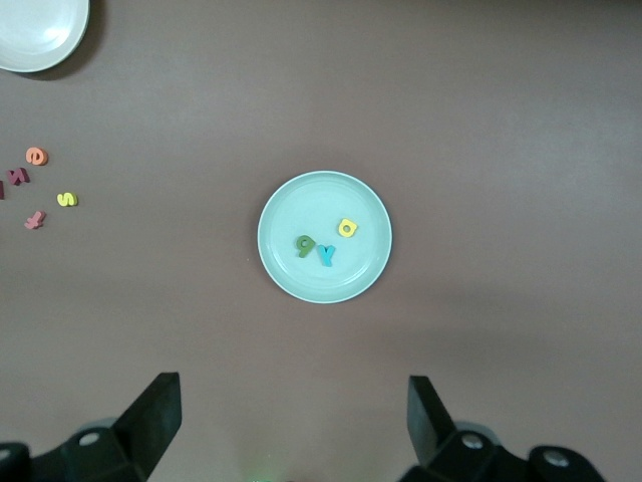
How far are the tips of the gripper jaws from the blue plate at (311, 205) in centimetres? Leave out the unit. Answer: 43.6
